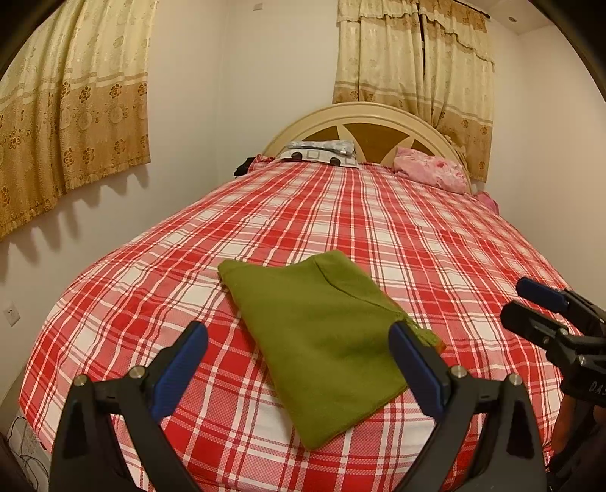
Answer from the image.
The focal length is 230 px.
depth of the spot at 391,394
A) 107mm B) 64mm C) 179mm
C) 179mm
The spot at 460,223 or the spot at 416,113: which one is farther away from the camera?
A) the spot at 416,113 B) the spot at 460,223
A) the spot at 416,113
Q: distance between the spot at 460,223 and the spot at 341,122?
A) 1218mm B) 2260mm
A) 1218mm
How distant is the spot at 320,230 from the spot at 187,432?
A) 445mm B) 236mm
A) 445mm
